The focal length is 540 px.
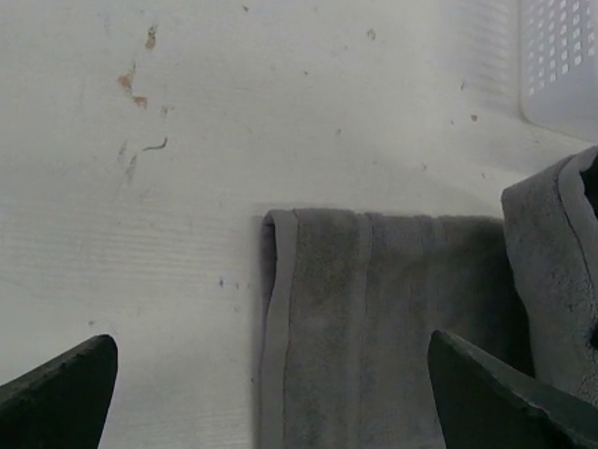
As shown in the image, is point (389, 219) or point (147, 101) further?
point (389, 219)

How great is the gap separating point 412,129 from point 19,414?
1.167 ft

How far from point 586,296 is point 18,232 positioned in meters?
0.282

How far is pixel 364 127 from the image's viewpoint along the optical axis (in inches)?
15.22

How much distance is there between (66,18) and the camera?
0.310 m

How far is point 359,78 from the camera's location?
39.0 cm

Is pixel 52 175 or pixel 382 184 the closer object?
pixel 52 175

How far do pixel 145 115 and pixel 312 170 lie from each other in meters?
0.113

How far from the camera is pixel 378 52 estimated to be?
1.314ft

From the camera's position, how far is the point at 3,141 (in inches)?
11.28

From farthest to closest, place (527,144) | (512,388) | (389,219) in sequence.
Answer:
(527,144)
(389,219)
(512,388)

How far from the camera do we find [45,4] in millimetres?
306

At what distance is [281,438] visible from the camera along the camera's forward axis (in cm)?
32.7

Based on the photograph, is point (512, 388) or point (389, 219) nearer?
point (512, 388)

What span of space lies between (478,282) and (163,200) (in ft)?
0.767

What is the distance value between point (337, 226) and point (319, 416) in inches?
4.90

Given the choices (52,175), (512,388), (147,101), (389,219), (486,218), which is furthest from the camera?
(486,218)

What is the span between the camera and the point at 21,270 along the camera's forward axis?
28.1 cm

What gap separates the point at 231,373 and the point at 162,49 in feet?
0.661

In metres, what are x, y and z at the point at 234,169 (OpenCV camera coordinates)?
(-0.041, -0.035, 0.340)

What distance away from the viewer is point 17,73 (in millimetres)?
294

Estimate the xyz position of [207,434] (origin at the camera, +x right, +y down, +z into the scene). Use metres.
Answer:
(-0.054, 0.124, 0.309)

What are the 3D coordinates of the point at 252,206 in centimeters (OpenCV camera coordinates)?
(-3.0, -1.1, 34.2)
